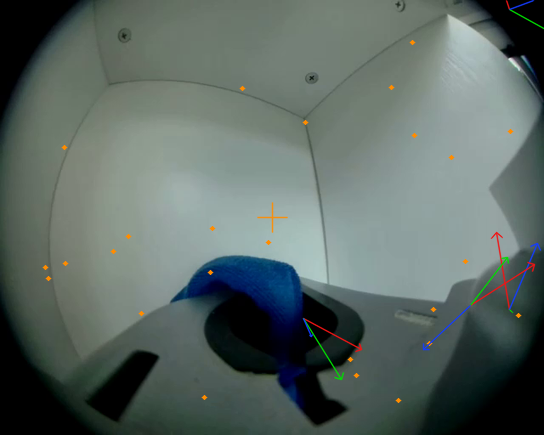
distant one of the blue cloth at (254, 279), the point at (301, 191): The point at (301, 191).
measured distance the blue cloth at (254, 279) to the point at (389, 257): 11.0 cm.
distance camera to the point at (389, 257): 8.5 cm.
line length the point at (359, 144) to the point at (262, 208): 11.6 cm.
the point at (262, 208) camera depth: 11.5 cm.
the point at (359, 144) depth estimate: 10.4 cm.
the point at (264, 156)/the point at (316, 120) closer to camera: The point at (264, 156).
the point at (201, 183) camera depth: 9.2 cm.
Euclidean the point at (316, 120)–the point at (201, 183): 16.6 cm.
